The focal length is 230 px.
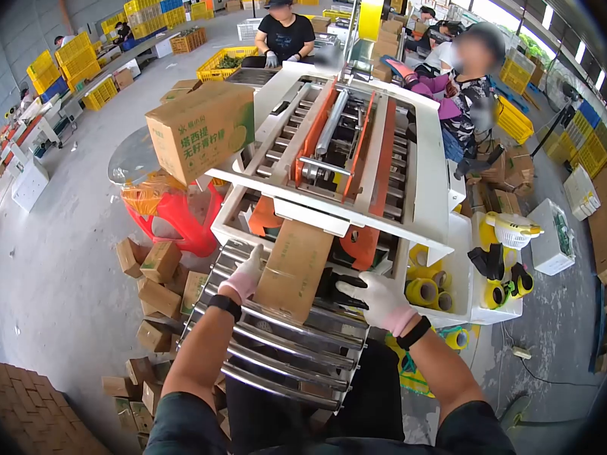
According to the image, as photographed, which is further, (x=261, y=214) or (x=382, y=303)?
(x=261, y=214)

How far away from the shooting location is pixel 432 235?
38.5cm

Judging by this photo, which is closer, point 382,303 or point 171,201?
point 382,303

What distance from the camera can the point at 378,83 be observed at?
0.611 metres

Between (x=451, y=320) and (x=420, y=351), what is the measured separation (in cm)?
59.9

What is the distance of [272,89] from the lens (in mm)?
602

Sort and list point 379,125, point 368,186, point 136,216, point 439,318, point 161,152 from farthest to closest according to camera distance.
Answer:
1. point 136,216
2. point 439,318
3. point 379,125
4. point 368,186
5. point 161,152

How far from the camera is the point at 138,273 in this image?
99.2 cm

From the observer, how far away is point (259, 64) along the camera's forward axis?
4.863 feet

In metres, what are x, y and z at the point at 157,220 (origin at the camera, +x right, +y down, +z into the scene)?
(-0.823, -0.033, 1.127)

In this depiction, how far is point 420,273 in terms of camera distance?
40.57 inches

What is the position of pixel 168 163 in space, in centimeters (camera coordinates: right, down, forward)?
(-23.7, -11.2, 34.9)

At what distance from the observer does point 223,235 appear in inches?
23.16

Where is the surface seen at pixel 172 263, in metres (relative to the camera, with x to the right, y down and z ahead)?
(-0.593, 0.168, 0.930)

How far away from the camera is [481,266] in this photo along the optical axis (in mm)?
797

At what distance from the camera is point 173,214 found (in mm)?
842

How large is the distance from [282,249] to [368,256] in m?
0.191

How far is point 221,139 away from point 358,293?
0.369m

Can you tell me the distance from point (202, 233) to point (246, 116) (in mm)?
739

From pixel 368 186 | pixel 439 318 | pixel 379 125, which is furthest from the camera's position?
pixel 439 318

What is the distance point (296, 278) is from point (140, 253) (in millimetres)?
1078

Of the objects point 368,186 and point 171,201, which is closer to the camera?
point 368,186

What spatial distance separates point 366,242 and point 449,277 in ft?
2.483
